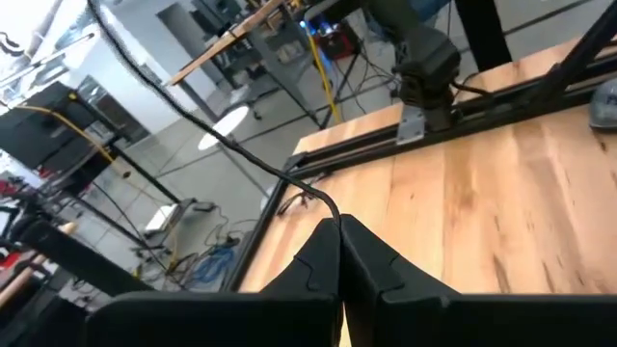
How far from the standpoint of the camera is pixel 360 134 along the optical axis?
695mm

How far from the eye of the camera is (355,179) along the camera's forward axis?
598 mm

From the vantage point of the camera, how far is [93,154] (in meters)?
2.282

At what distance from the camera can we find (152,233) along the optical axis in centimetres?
271.1

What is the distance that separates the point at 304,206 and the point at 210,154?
3.479m

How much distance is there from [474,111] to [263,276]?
18.02 inches

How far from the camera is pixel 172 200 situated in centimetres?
293.1

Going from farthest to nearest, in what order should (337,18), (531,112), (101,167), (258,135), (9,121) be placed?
1. (258,135)
2. (101,167)
3. (9,121)
4. (337,18)
5. (531,112)

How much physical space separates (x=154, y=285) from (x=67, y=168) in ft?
3.437

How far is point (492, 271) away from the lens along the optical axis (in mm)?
340

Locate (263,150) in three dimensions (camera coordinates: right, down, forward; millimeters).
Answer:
(-455, -246, 3016)

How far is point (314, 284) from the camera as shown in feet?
0.197

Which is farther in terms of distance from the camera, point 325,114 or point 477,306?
point 325,114

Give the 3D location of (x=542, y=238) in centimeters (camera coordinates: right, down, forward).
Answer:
(25.0, 6.7, 33.4)

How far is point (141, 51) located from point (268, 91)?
264.4 cm

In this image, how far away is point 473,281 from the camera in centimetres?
34.4

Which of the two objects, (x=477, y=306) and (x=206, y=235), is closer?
(x=477, y=306)
